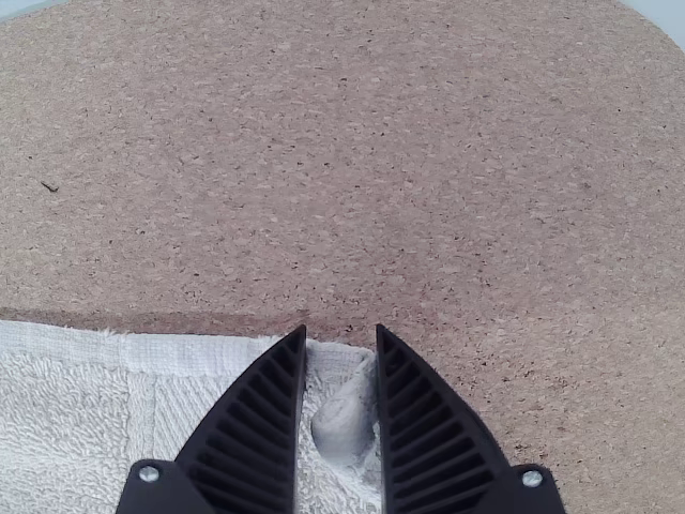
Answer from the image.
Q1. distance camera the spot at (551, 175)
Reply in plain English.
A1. Close to 0.130 m.

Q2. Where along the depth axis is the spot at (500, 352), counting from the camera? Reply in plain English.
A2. The depth is 0.127 m.

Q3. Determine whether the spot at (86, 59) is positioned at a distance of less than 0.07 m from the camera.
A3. No

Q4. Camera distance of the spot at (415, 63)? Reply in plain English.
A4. Looks like 0.132 m.

